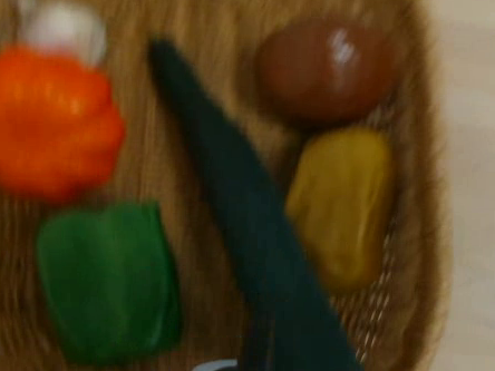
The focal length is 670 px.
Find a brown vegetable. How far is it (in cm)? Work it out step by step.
Pixel: (324, 69)
Endpoints: (255, 76), (400, 68)
Apparent span = √((400 - 255)² + (76 - 68)²) = 145 px
Actual span ≈ 8.1 cm
Distance from the camera = focal length · actual span / apparent span = 670 · 8.1 / 145 = 37.4 cm
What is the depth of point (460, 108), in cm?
42.8
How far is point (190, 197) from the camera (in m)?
0.391
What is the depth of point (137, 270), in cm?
32.9
